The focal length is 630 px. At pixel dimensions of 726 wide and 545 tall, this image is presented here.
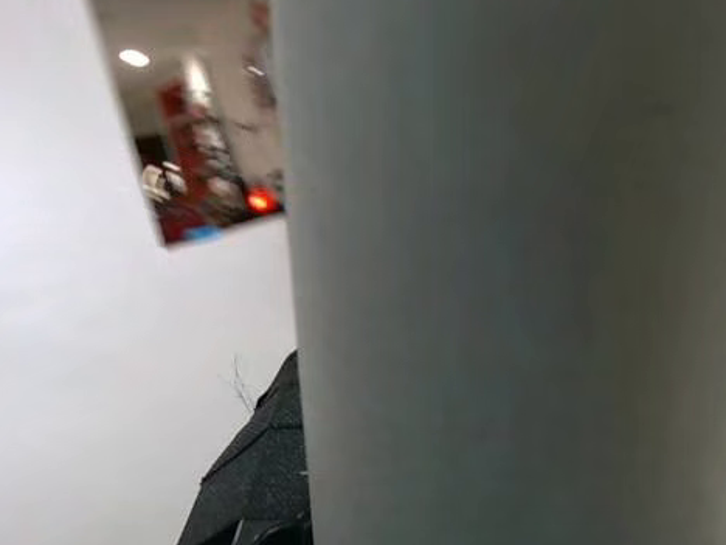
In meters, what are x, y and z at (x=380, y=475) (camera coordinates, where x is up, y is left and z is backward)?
(-0.018, -0.002, -0.054)

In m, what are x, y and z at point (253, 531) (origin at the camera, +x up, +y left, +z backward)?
(-0.025, 0.011, -0.062)

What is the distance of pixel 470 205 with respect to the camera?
1.74 inches

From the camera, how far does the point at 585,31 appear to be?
0.127 feet

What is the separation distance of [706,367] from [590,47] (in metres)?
0.026

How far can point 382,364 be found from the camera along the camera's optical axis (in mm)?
51

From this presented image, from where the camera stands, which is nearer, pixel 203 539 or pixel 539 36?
pixel 539 36

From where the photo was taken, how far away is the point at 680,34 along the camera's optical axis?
0.040 m

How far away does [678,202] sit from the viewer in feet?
0.142

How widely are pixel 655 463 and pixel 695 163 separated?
0.080ft

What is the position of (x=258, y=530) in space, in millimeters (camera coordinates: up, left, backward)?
(-25, 10, -62)

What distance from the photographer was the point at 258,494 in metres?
0.066

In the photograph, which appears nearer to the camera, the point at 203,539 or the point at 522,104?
the point at 522,104

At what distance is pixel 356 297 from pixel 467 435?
14 mm

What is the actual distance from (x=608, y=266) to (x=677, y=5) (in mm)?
18

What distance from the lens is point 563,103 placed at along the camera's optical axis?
0.133 feet

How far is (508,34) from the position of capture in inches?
1.53

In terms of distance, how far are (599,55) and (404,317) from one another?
0.077 ft

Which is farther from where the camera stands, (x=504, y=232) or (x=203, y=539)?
(x=203, y=539)

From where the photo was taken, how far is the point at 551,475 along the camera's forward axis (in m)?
0.050
